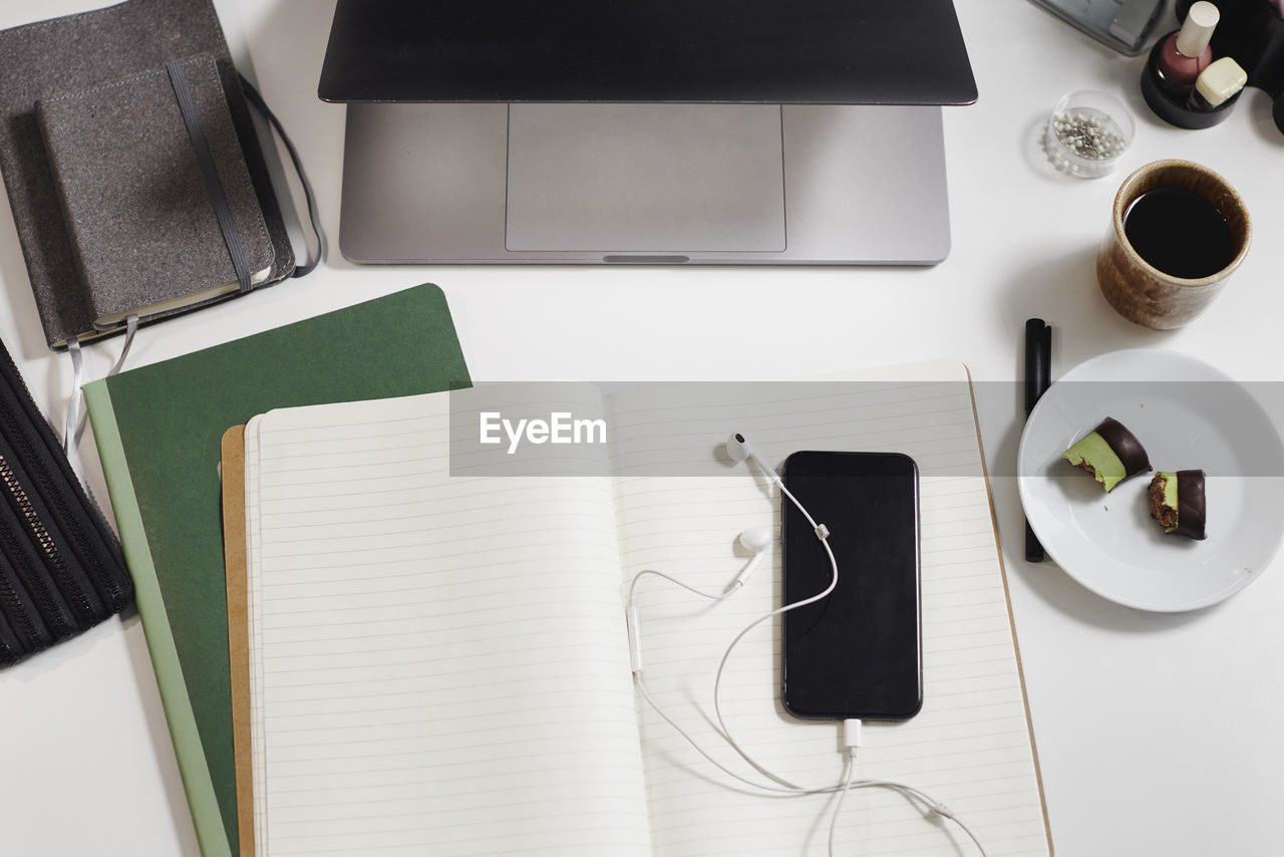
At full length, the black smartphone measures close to 0.138 m.
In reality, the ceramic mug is 0.072 m wide.
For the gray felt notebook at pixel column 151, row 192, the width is 0.106 m.
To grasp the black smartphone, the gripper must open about 0.071 m.
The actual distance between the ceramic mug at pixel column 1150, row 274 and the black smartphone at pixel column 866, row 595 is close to 0.226 m.
